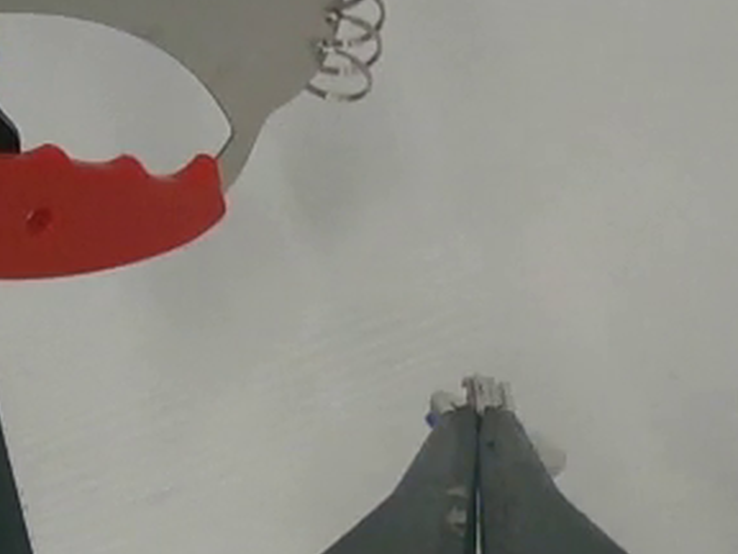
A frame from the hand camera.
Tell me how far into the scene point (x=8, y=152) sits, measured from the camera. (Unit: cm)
19.4 cm.
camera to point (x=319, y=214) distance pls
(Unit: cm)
34.8 cm.
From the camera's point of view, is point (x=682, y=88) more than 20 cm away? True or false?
True.
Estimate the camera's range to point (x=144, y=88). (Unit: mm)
376 mm.
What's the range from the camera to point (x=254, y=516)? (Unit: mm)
317 mm.
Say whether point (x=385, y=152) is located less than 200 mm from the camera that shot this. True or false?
False.
